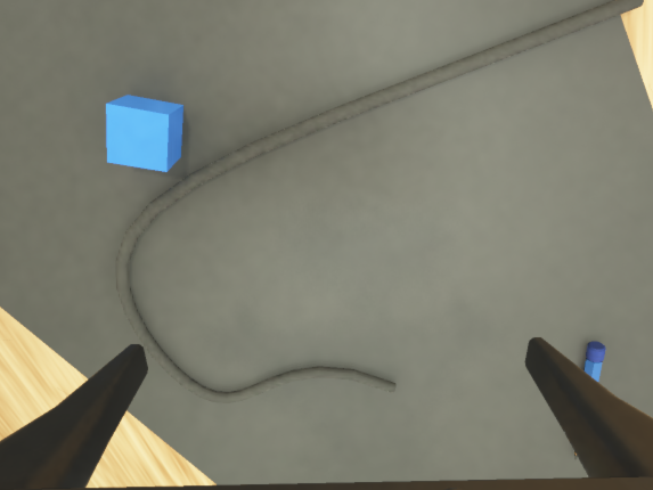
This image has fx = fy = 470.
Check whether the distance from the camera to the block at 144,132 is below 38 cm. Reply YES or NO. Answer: YES
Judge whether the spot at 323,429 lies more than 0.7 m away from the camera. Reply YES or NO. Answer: NO
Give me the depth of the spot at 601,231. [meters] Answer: ~0.239 m
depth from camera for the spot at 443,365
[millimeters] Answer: ~274 mm
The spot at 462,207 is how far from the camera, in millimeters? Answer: ~231 mm
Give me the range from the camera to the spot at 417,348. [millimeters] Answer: ~268 mm
